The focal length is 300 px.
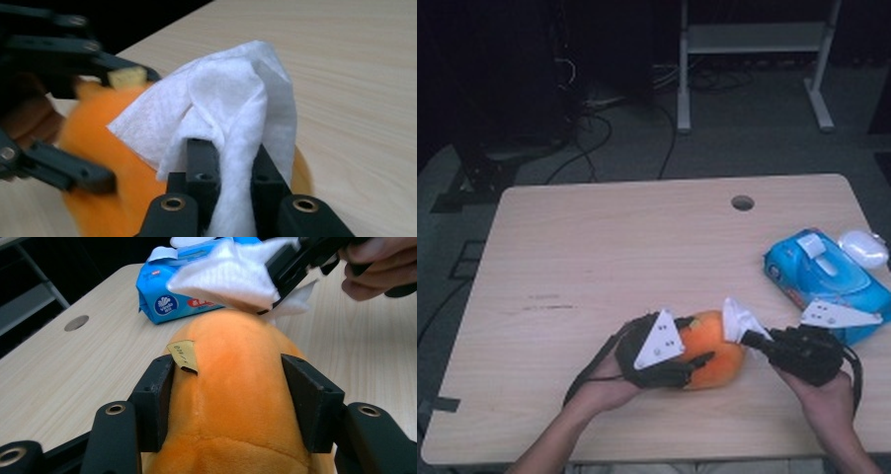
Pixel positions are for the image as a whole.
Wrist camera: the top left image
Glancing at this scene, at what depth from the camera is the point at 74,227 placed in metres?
0.243

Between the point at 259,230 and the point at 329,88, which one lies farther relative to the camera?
the point at 329,88

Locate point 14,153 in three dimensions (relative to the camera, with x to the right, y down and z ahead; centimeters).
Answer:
(-8.1, 1.5, 12.0)

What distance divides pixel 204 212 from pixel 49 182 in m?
0.075

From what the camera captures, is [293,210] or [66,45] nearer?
[293,210]

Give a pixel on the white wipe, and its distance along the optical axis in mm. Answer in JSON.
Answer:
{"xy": [230, 98], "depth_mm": 89}

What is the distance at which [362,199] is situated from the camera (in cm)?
20.2

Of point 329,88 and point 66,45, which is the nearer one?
point 66,45

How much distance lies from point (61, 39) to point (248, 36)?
34.8cm

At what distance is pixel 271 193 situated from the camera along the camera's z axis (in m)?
0.075

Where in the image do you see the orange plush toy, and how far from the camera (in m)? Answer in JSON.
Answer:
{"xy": [101, 210], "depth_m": 0.114}

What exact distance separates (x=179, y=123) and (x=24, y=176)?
0.083 m

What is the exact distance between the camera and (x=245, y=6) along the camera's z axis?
0.593 m

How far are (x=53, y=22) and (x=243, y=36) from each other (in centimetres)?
34.7

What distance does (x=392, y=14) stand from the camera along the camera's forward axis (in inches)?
16.01

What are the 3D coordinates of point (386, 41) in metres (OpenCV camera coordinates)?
(0.201, -0.086, 0.355)

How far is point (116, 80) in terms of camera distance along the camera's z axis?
0.507 ft

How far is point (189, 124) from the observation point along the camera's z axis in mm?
91

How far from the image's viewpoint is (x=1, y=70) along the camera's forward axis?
157 mm
